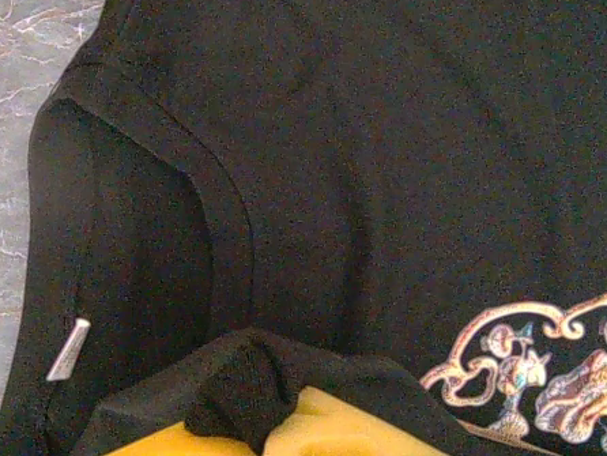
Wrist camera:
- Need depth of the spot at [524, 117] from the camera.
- 217 millimetres
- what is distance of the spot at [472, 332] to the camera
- 220 millimetres
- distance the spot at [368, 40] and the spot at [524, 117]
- 70 millimetres
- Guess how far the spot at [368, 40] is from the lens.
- 201 millimetres
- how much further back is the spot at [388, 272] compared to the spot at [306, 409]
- 127 millimetres
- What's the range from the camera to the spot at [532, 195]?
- 220 millimetres
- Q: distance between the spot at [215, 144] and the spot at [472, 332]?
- 125 millimetres
